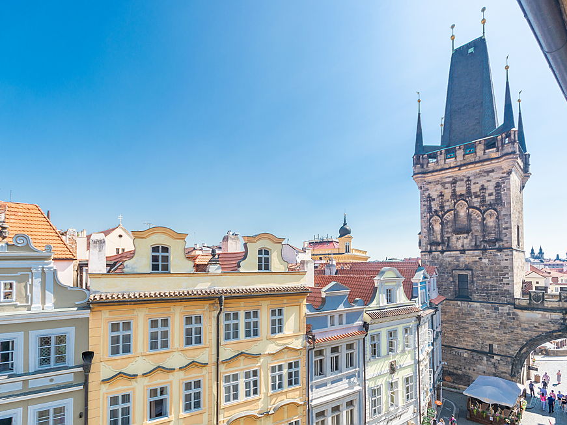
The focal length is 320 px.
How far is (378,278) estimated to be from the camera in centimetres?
1799

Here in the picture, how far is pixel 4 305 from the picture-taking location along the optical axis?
964 centimetres

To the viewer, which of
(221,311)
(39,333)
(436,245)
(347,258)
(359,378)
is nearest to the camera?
(39,333)

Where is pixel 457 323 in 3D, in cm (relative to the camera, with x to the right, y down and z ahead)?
(1623, 1028, 2915)

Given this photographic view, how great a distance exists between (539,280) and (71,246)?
6658cm

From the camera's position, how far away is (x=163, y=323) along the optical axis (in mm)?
11736

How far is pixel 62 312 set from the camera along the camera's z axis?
10.2 meters

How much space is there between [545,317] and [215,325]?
27.3 meters

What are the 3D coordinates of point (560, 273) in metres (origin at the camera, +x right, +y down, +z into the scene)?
(56.07, 12.35, 63.10)

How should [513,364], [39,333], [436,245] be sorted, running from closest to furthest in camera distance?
[39,333]
[513,364]
[436,245]

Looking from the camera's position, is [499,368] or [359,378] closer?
[359,378]

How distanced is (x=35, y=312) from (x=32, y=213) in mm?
4530

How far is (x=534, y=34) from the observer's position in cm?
191

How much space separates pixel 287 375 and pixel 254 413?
2.02 metres

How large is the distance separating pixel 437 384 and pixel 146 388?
24120 millimetres

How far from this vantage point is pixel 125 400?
11.0 meters

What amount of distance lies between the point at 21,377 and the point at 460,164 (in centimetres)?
3333

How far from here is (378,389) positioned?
17087 mm

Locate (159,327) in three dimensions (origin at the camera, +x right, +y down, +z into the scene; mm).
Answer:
(-4512, 4209, 11620)

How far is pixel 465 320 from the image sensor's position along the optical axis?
28785 millimetres

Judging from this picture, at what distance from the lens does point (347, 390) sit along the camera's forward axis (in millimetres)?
15615

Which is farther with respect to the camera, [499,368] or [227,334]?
[499,368]
